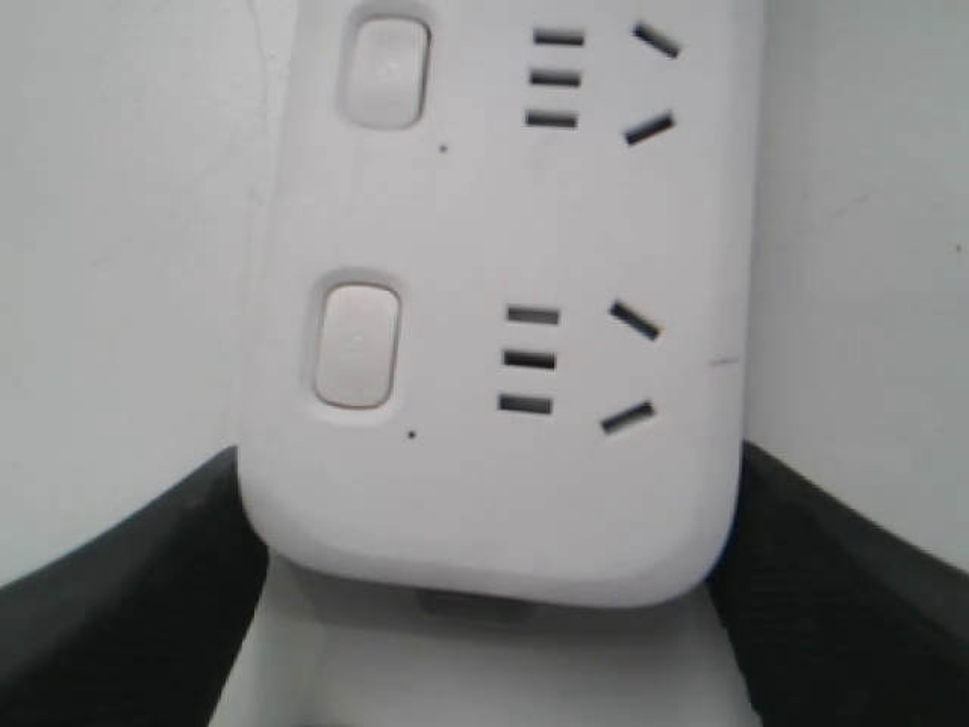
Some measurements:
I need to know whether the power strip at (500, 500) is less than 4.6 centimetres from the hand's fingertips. yep
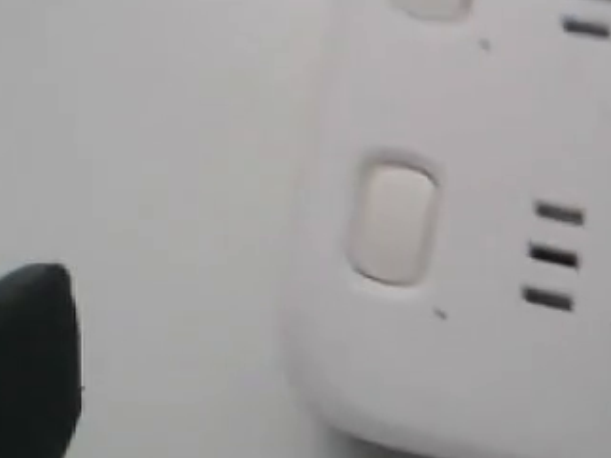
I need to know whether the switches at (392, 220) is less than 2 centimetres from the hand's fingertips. nope
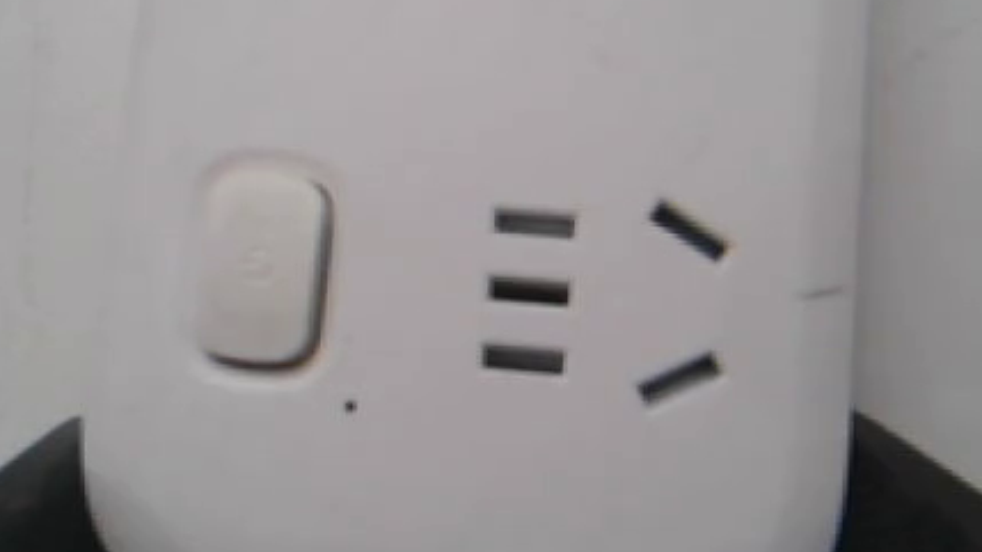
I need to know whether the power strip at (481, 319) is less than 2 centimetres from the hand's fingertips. nope
